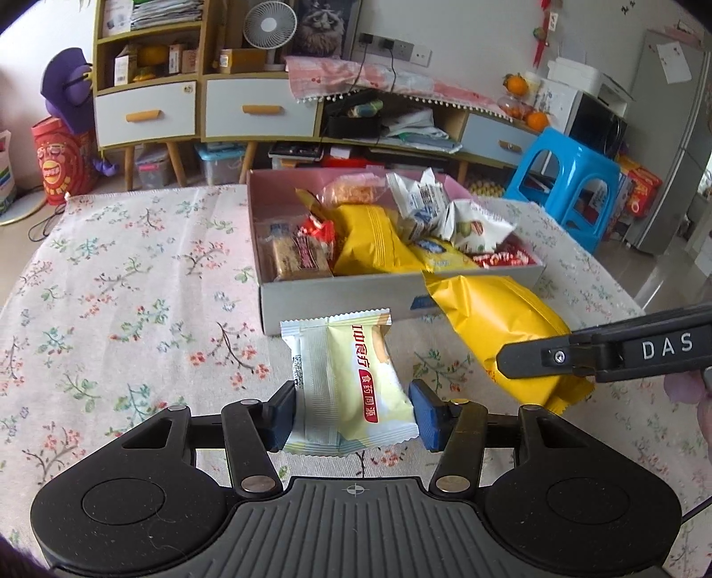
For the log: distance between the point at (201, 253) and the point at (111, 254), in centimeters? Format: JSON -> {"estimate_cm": 10}
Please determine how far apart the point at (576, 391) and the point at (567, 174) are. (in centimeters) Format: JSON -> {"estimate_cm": 107}
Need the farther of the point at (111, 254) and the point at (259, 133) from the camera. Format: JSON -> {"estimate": "point at (259, 133)"}
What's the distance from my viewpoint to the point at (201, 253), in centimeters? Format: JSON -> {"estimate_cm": 28}
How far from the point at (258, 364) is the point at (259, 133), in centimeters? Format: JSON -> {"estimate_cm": 97}
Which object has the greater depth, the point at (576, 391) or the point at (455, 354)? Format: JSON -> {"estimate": "point at (455, 354)"}
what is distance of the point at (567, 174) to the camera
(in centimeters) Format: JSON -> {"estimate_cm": 89}
